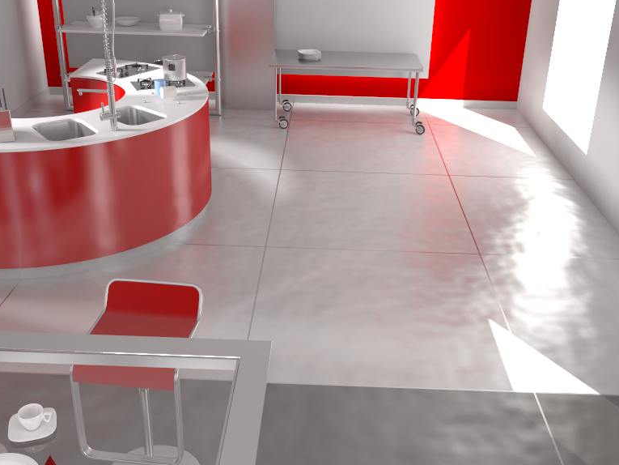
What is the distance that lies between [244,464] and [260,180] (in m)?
4.47

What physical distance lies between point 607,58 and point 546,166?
1268 millimetres

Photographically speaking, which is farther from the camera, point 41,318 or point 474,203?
point 474,203

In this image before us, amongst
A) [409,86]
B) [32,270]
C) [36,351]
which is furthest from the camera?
[409,86]

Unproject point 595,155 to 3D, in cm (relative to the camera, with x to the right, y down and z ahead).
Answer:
(234, -62, 582)

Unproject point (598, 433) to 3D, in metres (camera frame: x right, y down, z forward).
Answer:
(1.36, 0.94, 3.41)

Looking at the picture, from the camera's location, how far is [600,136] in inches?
225

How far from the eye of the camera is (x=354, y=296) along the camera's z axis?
4.47m

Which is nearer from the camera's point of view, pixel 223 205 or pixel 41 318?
pixel 41 318

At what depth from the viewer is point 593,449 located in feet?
10.9

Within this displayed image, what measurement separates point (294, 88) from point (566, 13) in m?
3.07

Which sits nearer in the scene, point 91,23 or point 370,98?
point 91,23

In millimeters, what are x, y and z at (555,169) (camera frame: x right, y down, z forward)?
(2257, -576, 6547)

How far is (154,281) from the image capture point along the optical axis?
9.50 ft

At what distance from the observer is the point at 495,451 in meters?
3.29

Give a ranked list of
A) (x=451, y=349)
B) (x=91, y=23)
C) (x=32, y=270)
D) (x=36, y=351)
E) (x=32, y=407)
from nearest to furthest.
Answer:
(x=32, y=407), (x=36, y=351), (x=451, y=349), (x=32, y=270), (x=91, y=23)

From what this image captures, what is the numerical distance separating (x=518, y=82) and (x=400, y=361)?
209 inches

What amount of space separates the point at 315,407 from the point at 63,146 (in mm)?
2141

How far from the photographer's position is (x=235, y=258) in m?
4.88

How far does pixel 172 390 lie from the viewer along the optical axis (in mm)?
2063

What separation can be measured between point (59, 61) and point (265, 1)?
2.29 m

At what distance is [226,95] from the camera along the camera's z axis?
7.98 metres

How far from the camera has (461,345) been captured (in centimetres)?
402
